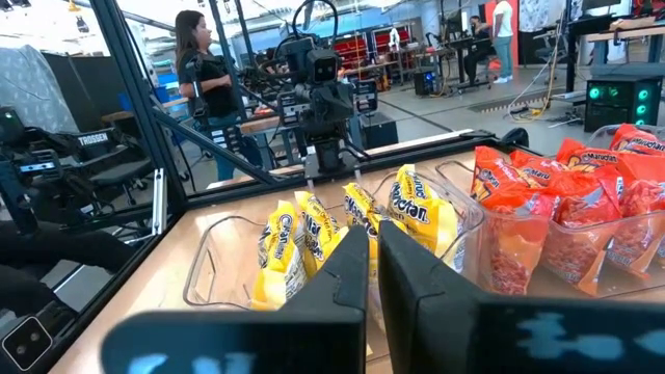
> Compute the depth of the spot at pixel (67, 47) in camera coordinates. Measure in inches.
121.9 inches
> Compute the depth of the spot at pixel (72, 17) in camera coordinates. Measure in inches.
121.2 inches
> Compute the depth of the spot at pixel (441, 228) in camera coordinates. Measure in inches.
12.2 inches
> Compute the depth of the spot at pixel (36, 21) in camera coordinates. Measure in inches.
113.8 inches
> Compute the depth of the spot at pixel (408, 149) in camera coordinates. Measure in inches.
31.6 inches
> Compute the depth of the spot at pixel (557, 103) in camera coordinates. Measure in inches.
145.1 inches
